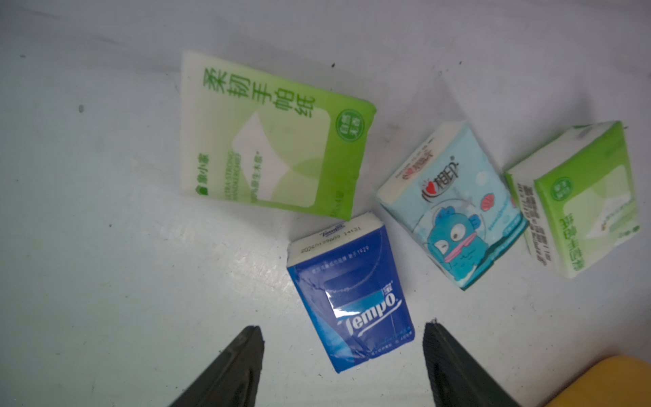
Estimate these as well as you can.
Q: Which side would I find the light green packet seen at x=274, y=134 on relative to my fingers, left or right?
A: left
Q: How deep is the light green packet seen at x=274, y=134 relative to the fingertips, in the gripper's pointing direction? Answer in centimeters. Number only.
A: 2.8
